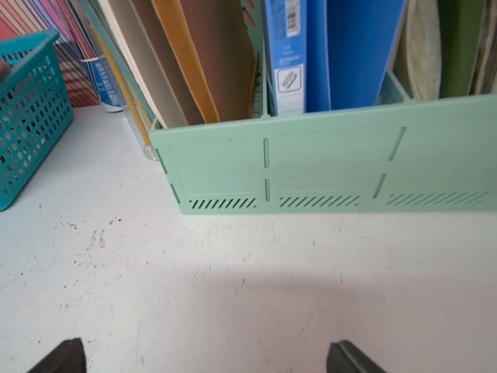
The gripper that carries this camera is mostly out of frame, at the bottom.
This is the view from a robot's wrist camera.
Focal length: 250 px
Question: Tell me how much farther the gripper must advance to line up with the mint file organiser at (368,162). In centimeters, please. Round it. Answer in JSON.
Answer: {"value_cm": 11}

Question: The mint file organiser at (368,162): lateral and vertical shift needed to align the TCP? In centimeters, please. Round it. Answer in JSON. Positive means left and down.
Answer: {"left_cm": -11, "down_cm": -4}

